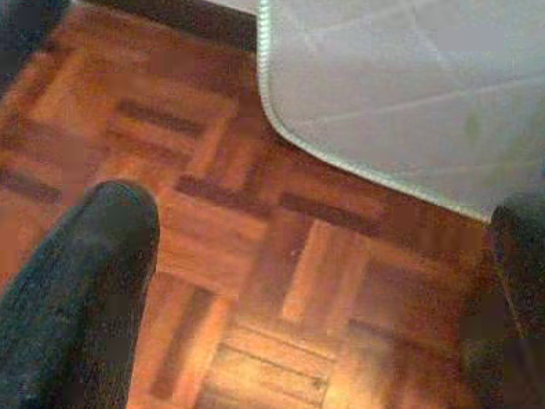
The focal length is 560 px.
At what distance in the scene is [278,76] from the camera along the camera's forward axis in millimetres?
547

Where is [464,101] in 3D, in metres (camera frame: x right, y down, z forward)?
(0.162, -0.087, 0.469)

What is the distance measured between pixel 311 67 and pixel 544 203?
43.3 cm

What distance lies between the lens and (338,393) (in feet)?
1.897

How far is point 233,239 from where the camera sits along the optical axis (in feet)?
2.099

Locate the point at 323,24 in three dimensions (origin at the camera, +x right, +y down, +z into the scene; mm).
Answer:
(41, -146, 450)

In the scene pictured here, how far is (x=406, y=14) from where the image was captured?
410 millimetres

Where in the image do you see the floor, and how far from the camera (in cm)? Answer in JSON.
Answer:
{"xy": [243, 268], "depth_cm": 62.8}

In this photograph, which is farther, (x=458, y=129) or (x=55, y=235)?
(x=458, y=129)

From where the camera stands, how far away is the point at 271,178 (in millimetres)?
665

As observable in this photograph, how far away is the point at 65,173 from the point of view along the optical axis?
675mm

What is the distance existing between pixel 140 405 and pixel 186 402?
4.6cm

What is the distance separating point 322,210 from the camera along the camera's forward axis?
64.8cm

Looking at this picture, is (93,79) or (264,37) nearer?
(264,37)

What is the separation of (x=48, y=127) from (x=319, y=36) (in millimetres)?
396

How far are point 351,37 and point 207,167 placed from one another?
0.912ft

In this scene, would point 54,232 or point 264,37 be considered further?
point 264,37

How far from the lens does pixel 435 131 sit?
52.5 centimetres
